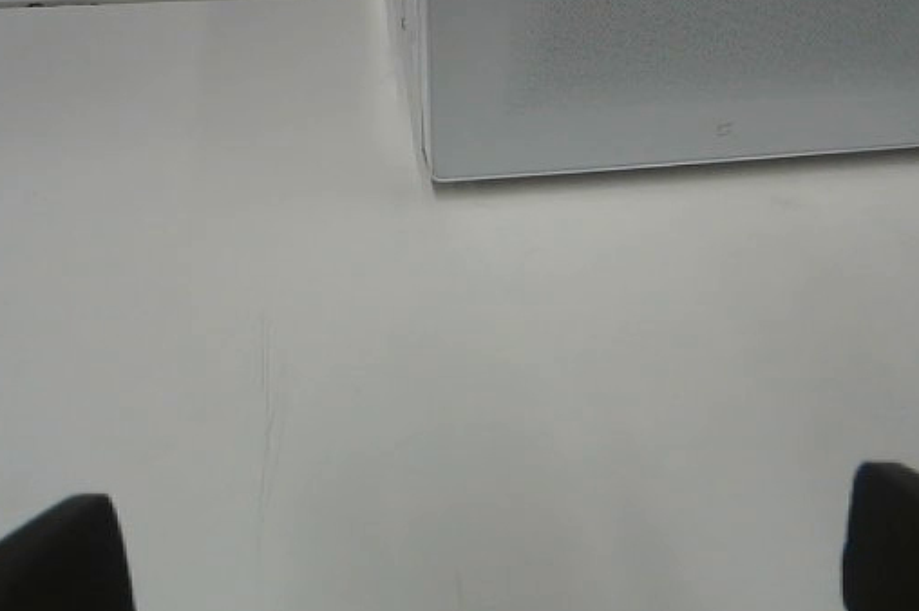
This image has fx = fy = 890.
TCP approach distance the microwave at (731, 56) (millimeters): 410
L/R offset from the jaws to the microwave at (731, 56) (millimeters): right 138
